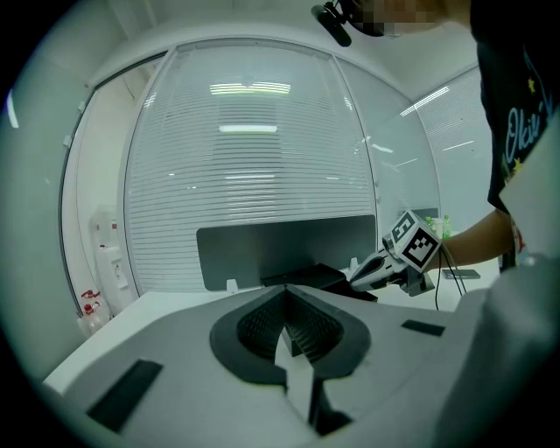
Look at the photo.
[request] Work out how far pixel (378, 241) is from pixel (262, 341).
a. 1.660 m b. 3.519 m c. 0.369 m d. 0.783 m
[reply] d
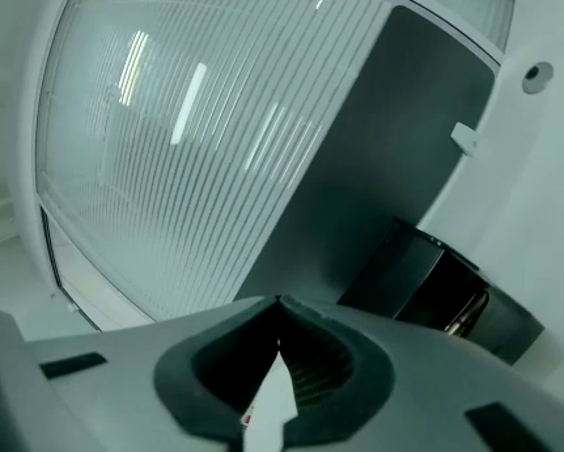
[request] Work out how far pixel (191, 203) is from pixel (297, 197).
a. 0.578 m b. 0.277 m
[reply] b
